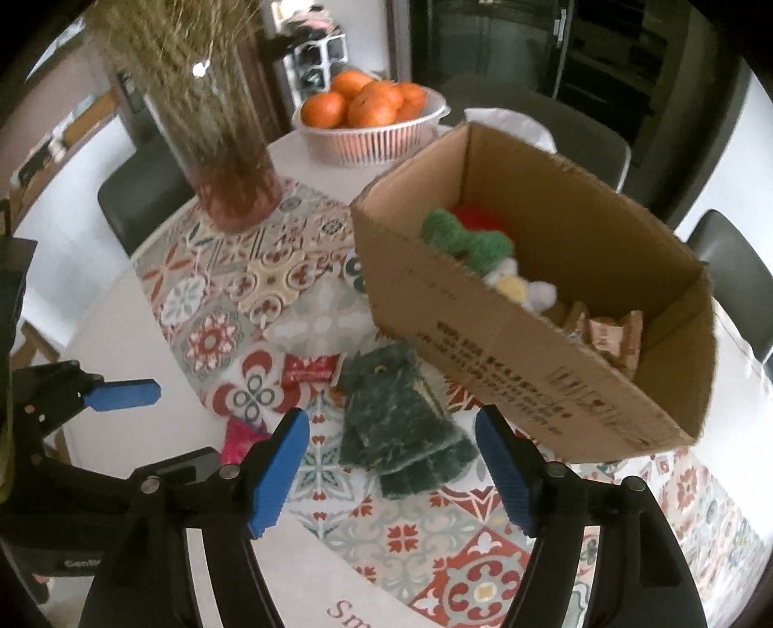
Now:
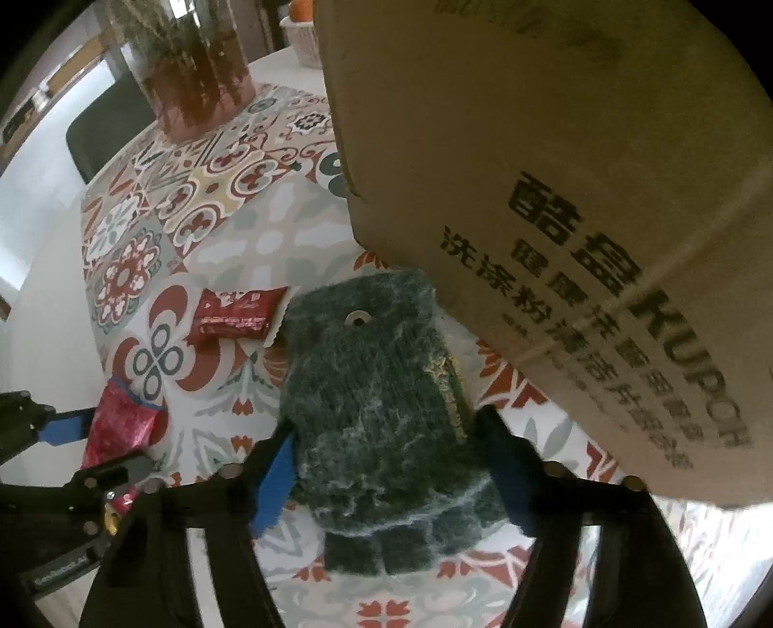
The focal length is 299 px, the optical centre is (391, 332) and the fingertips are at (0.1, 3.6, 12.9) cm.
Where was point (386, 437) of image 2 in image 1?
[401, 420]
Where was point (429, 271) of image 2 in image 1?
[411, 341]
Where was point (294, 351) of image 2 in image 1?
[350, 388]
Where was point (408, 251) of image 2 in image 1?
[402, 333]
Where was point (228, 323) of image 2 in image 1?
[309, 375]
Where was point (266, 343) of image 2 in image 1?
[332, 384]
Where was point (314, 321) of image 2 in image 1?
[359, 374]
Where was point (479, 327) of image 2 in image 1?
[443, 369]
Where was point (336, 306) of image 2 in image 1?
[369, 365]
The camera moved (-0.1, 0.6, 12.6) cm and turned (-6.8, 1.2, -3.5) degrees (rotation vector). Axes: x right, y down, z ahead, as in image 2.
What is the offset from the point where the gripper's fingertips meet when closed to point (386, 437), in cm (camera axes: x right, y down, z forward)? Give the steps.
In image 1: (401, 420)
Lens distortion: small
Corrected for the turn = (401, 420) rotated by (6.8, -1.2, 3.5) degrees = (390, 383)
Shift in y = 383 - 437 = -54 px
Pixels from centre = 383 - 332 = 51 px
Depth = (focal length * move down - pixels from centre * move ahead) / shift = (299 * 0.6 - 51 * 12.6) / (-54) = (179.4 - 642.6) / (-54) = -463.2 / (-54) = 8.6 cm
Right of the camera = (x - centre x) * depth / focal length = (386 - 391) * 8.6 / 299 = -0.1 cm
Down from the camera = (y - centre y) * depth / focal length = (437 - 332) * 8.6 / 299 = 3.0 cm
From the fingertips = (right, down, depth) - fingertips = (-0.1, 3.0, 8.6) - (0.1, 3.6, 12.9) = (-0.2, -0.6, -4.3) cm
Would the fingertips close on that exact spot? maybe
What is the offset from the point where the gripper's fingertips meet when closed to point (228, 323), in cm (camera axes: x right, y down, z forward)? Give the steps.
In image 1: (309, 375)
Lens distortion: too large to triangulate
Depth by eye ~ 12.4 cm
Right of the camera ~ -7.5 cm
Down from the camera ~ -0.4 cm
From the fingertips = (right, down, depth) - fingertips = (-7.5, -0.4, 12.4) - (0.1, 3.6, 12.9) = (-7.6, -4.0, -0.5) cm
Would the fingertips close on that exact spot? no
